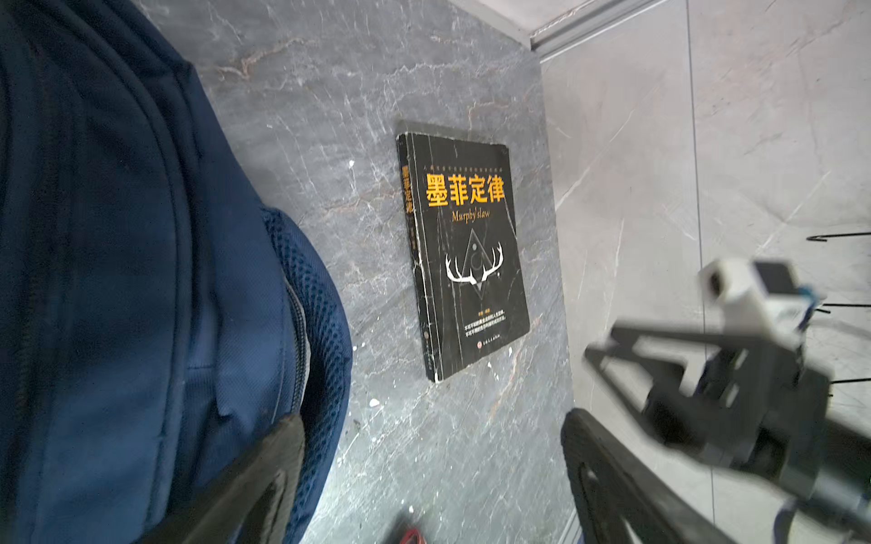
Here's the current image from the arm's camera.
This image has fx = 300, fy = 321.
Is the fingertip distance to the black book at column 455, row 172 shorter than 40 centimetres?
yes
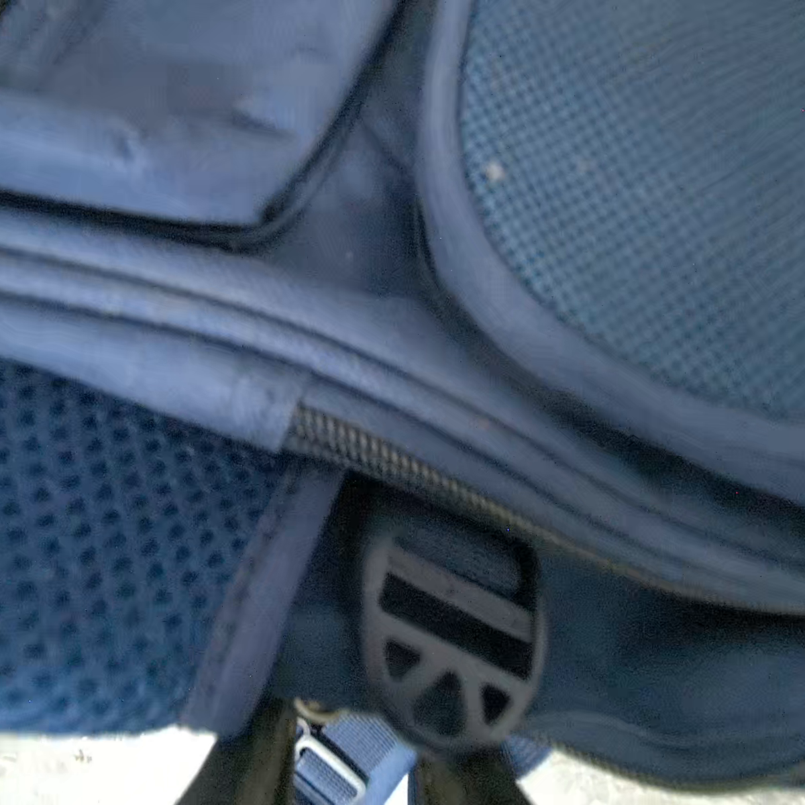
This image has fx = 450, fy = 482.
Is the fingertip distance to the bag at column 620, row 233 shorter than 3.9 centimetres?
no
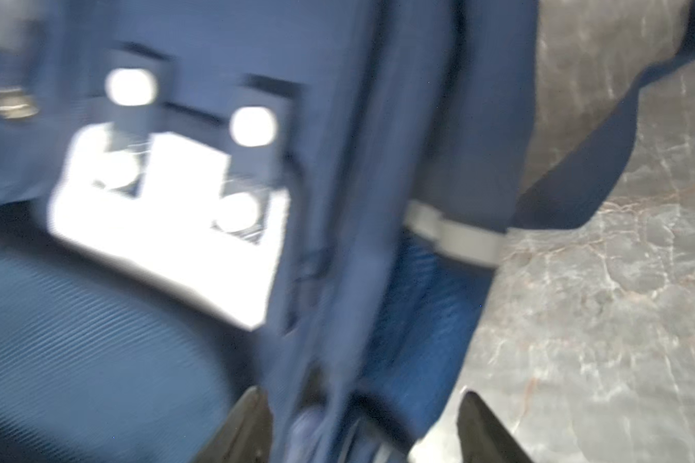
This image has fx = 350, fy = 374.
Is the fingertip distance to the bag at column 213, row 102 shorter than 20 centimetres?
yes
